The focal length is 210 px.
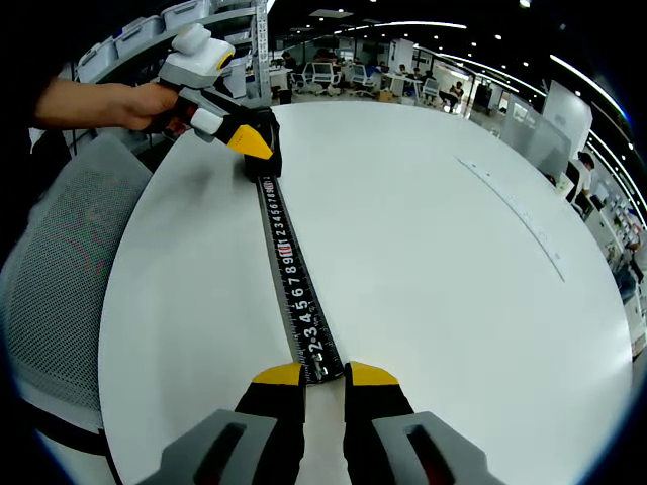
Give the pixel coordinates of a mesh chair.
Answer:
(62, 294)

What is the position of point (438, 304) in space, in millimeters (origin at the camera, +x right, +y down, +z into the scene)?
(90, 38, 152)

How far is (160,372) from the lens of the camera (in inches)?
4.26

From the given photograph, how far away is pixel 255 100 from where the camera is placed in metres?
0.823

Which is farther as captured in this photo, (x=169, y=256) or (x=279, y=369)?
(x=169, y=256)

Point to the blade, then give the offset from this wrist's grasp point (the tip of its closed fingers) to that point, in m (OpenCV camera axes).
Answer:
[287,274], offset (-0.032, -0.049, 0.028)

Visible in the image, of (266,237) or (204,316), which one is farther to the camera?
(266,237)

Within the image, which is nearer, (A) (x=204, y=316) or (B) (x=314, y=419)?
(B) (x=314, y=419)

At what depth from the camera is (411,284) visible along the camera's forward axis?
163 mm

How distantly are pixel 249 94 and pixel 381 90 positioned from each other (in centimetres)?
390.7

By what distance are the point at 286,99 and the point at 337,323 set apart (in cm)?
406.1

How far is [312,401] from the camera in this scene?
0.362 feet

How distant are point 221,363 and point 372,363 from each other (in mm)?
102

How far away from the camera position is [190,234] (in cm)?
19.0

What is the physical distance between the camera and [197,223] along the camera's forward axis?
0.200 metres

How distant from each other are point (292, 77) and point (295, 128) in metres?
4.411

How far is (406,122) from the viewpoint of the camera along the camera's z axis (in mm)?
439

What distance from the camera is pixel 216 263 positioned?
0.170 m

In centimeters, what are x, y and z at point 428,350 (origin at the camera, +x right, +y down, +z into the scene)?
(7.3, 6.7, 13.1)

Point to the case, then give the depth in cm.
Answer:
[265,168], 23.3 cm
